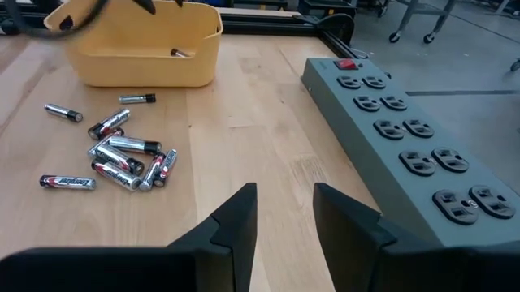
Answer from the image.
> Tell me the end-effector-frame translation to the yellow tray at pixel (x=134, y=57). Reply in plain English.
In the end effector's own frame, reaching the yellow tray at pixel (x=134, y=57) takes a move of 6.5 inches left, 1.9 inches up and 9.4 inches forward.
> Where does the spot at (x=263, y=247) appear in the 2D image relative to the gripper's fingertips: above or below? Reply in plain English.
The spot at (x=263, y=247) appears below the gripper's fingertips in the 2D image.
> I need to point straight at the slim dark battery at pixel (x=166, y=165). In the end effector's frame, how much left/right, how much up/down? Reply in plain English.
To center the slim dark battery at pixel (x=166, y=165) on the tool axis, the gripper moves 4.0 inches left and 1.9 inches down.
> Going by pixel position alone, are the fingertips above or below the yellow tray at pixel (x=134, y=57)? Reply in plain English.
The fingertips appear below the yellow tray at pixel (x=134, y=57) in the picture.
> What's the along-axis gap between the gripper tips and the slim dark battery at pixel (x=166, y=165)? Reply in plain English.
Approx. 5.3 inches.
